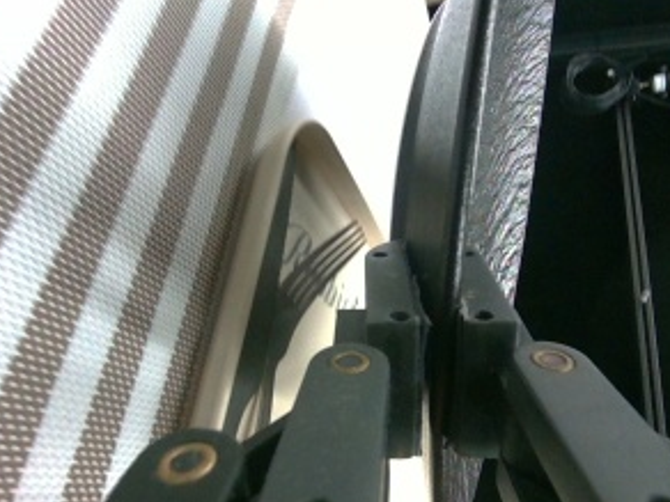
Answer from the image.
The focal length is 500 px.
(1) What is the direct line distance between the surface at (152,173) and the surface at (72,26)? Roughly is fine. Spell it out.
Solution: four centimetres
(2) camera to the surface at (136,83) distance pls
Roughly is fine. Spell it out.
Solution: thirteen centimetres
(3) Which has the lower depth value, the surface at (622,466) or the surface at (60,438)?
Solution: the surface at (622,466)
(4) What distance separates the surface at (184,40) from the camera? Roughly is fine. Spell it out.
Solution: fifteen centimetres
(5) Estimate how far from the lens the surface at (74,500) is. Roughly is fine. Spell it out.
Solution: twelve centimetres
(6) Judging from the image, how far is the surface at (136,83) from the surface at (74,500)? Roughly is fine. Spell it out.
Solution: ten centimetres
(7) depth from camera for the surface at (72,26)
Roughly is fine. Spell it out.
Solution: twelve centimetres
